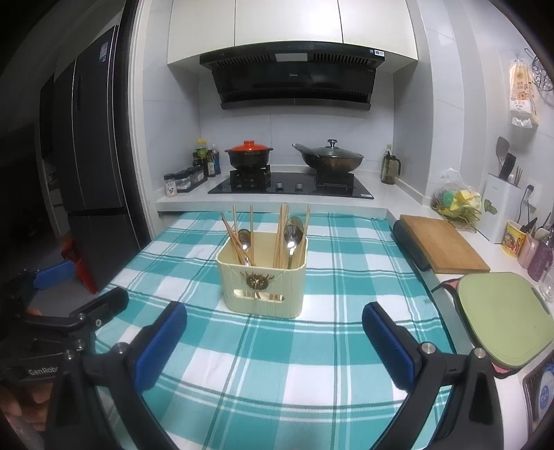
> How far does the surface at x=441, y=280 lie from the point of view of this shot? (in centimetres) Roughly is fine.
36 cm.
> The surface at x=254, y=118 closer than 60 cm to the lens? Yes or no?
No.
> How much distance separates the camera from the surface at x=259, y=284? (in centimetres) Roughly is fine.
36 cm.
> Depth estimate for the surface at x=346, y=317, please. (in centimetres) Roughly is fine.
39 cm.
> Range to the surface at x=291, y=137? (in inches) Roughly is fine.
48 in.
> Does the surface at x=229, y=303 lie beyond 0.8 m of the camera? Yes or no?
No.
